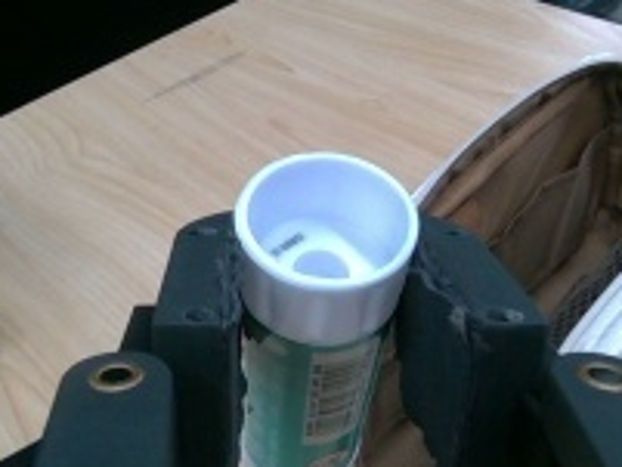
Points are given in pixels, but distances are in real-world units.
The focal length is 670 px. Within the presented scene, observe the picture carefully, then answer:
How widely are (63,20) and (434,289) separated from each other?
0.931 meters

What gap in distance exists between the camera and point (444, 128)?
16.80 inches

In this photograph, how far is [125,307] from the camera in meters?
0.337

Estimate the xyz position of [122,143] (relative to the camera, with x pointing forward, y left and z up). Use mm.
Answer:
(441, 126, 60)

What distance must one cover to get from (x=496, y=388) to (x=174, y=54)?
491 millimetres

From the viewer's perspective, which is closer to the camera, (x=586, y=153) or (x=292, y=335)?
(x=292, y=335)

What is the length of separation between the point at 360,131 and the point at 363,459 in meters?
0.261

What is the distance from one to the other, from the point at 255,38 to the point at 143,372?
1.622ft

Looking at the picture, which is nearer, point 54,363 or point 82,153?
point 54,363

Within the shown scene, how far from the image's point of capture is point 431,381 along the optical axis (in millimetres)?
87

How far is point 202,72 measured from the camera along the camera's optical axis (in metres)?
0.499

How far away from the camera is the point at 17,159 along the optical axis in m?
0.439

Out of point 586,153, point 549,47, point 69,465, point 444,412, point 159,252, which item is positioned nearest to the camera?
point 69,465

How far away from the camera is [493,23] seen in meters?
0.519

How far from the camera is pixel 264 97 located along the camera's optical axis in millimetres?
469

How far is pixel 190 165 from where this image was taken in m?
0.418

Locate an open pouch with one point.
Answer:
(614, 261)

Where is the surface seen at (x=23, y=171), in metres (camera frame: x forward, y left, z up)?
(0.429, 0.190, 0.041)
